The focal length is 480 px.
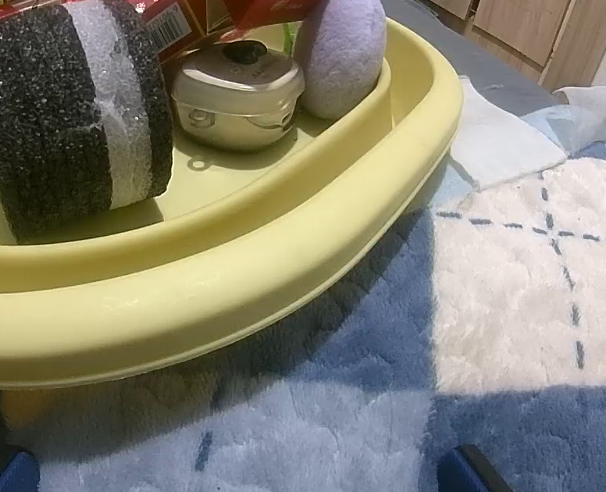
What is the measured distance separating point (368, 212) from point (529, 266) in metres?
0.072

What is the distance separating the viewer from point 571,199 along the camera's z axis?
0.598ft

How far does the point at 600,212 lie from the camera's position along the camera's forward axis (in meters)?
0.178

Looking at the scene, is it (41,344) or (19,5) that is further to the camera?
(19,5)

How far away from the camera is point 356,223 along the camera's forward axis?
4.50 inches

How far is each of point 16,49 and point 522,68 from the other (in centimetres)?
168.8

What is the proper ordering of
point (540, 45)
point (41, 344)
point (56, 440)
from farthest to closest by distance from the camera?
point (540, 45) > point (56, 440) > point (41, 344)

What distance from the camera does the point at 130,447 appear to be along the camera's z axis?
0.101 meters

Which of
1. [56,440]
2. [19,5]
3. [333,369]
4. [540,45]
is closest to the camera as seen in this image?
[56,440]

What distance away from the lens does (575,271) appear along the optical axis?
0.154m

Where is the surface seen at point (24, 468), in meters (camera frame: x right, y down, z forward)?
(-0.060, 0.048, 0.085)

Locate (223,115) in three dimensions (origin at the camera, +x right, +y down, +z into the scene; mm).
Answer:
(-26, -46, 163)

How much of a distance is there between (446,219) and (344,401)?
7.8 centimetres

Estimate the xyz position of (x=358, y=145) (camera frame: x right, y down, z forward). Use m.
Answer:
(0.019, -0.034, 0.163)

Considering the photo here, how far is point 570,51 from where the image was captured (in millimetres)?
1382

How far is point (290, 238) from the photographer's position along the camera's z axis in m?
0.104

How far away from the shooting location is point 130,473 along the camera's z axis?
96mm

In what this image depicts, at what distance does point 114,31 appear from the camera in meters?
0.121

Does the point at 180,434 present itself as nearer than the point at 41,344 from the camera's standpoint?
No

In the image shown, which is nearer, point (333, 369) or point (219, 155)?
point (333, 369)

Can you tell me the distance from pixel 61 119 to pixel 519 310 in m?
0.141
